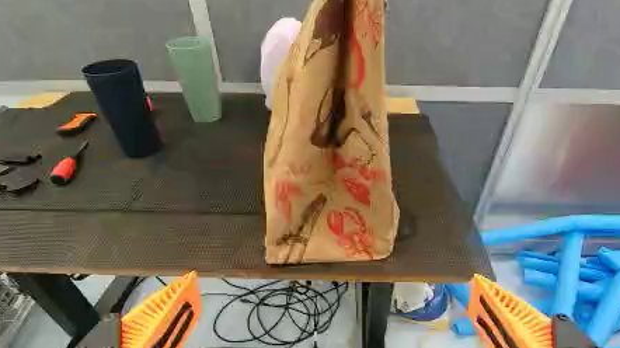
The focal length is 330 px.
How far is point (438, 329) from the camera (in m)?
1.090
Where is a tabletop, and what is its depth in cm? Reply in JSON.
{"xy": [42, 222], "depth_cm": 52.5}
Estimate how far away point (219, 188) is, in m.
0.596
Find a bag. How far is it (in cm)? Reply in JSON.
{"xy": [330, 145], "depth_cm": 36.7}
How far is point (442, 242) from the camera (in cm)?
50.1
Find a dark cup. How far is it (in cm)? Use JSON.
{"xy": [122, 110], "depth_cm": 60.4}
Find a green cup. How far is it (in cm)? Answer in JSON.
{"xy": [195, 76], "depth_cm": 70.8}
